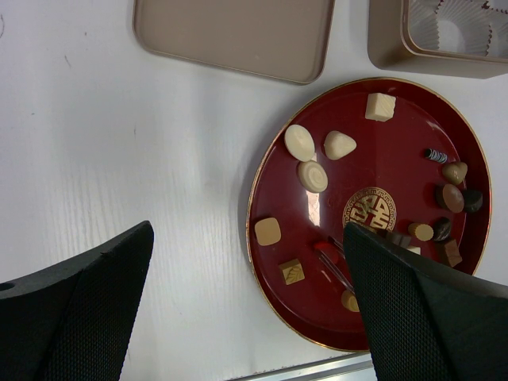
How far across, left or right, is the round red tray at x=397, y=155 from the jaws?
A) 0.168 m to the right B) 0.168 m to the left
A
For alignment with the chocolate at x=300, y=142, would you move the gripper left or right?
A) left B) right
B
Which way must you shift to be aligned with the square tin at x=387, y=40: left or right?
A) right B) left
A
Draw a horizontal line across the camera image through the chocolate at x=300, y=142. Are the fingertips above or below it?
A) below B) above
A
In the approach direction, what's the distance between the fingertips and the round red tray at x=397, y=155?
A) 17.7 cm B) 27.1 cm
A
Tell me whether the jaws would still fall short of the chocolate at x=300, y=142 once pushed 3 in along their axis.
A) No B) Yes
B
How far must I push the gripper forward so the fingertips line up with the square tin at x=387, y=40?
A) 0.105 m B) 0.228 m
B
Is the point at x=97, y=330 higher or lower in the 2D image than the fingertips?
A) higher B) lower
B
